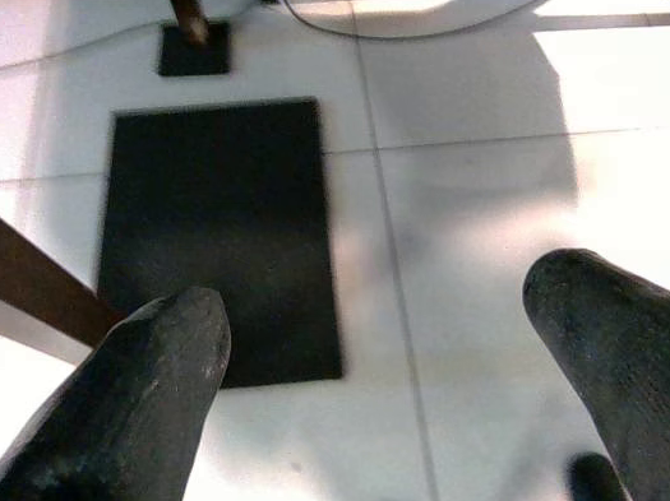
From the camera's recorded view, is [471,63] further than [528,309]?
Yes

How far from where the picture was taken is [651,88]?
81.7 cm

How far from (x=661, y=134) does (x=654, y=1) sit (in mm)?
267

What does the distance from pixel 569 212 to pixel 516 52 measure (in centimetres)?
29.4

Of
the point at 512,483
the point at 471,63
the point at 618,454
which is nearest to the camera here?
the point at 618,454

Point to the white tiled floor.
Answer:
(485, 188)

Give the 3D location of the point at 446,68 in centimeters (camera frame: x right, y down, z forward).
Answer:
(18.2, -29.9, 83.8)

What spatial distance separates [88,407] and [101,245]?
27.68 inches

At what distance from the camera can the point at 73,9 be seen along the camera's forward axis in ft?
2.91

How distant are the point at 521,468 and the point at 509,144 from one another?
468mm

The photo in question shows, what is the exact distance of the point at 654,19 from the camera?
2.865 ft

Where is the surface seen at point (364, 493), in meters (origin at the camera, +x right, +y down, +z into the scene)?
(0.034, 0.284, 0.609)

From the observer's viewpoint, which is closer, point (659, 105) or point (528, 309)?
point (528, 309)

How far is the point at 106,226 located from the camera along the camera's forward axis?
2.351 ft

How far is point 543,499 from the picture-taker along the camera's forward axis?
602 mm

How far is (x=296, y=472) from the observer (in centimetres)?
62.2

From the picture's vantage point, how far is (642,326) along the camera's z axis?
0.07 metres

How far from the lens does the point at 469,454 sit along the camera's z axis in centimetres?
62.2
